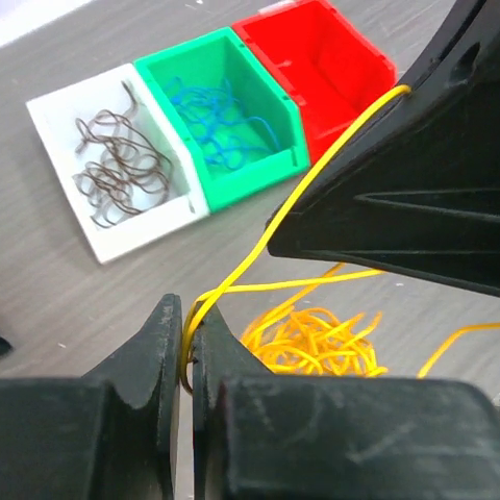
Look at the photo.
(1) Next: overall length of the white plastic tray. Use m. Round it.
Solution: 0.19 meters
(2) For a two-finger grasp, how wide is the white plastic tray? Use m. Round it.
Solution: 0.12 meters
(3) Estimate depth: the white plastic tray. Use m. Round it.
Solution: 0.48 meters
